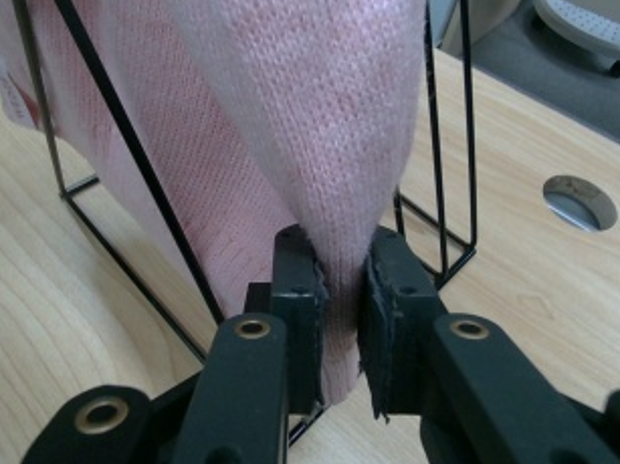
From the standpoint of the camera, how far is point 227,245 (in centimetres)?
14.5

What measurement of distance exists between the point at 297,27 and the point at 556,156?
316 millimetres

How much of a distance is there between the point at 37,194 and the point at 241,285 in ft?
0.58

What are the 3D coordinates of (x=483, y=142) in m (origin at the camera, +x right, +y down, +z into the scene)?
(0.128, -0.067, 0.328)

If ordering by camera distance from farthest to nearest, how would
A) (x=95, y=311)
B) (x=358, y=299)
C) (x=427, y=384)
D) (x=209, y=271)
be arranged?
(x=95, y=311) → (x=209, y=271) → (x=358, y=299) → (x=427, y=384)

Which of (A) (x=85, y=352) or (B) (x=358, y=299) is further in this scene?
(A) (x=85, y=352)

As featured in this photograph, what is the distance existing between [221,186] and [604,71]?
1.80m

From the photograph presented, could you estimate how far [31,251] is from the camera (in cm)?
23.3

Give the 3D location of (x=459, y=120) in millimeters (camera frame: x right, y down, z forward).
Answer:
(115, -87, 341)

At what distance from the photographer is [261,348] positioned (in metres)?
0.07

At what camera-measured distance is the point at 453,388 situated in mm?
61

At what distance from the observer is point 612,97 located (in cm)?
142.9

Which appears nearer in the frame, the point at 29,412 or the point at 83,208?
the point at 29,412

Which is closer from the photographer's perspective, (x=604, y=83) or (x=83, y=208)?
(x=83, y=208)

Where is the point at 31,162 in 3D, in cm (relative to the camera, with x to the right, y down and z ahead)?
(-17.5, -4.4, 26.9)

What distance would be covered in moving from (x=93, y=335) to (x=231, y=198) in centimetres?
12.6

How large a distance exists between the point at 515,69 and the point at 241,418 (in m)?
1.68

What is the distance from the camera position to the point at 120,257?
0.24 meters

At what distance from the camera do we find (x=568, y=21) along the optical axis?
4.902 ft

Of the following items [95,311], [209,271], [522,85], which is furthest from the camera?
[522,85]

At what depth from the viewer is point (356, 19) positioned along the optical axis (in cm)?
7.1

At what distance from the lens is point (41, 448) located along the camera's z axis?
0.162 ft
